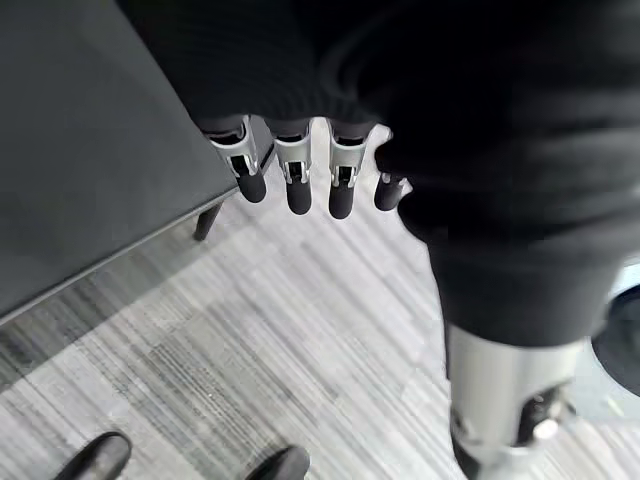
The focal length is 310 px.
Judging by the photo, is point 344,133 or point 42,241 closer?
point 344,133

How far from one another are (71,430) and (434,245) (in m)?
0.646

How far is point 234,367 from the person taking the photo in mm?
618

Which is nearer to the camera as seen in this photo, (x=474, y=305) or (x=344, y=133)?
(x=474, y=305)

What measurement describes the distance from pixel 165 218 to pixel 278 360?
40.5cm

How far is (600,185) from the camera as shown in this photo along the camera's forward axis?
50 mm

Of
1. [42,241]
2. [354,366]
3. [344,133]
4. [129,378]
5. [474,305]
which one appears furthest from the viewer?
[354,366]

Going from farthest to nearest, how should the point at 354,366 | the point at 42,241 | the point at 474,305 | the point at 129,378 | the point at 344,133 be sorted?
the point at 354,366
the point at 129,378
the point at 42,241
the point at 344,133
the point at 474,305

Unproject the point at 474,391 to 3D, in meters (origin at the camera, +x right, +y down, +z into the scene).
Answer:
(0.038, 0.035, 0.082)

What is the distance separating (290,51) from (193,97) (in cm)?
3.3

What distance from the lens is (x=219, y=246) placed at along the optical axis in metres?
0.690

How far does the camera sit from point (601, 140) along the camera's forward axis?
47mm

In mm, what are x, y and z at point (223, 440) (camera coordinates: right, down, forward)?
(-189, 331, 568)

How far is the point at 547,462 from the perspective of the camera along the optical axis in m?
1.026

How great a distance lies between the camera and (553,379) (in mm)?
72

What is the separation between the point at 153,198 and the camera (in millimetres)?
339

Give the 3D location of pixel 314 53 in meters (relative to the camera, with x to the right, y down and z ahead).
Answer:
(-0.003, -0.039, 0.061)

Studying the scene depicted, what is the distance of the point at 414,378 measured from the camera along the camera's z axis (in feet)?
2.643

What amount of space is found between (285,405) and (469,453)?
1.985ft

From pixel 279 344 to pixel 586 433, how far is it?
1.276m

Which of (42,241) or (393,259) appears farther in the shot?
(393,259)

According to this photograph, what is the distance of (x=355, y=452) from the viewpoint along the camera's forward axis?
26.42 inches

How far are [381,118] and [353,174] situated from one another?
0.292 ft
